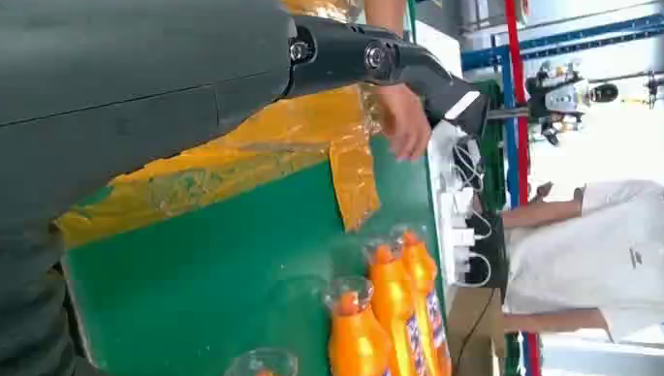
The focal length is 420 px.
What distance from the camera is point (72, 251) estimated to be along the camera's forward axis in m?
0.247

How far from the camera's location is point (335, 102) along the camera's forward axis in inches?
22.60

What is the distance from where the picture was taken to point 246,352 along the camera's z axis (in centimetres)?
36.9

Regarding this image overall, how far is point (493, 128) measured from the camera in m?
2.351

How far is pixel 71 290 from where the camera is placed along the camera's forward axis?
0.244 metres

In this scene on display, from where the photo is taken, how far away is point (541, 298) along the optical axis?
134.5 cm

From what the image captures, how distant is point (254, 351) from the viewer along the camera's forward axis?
14.79 inches

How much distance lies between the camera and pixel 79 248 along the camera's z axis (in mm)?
250
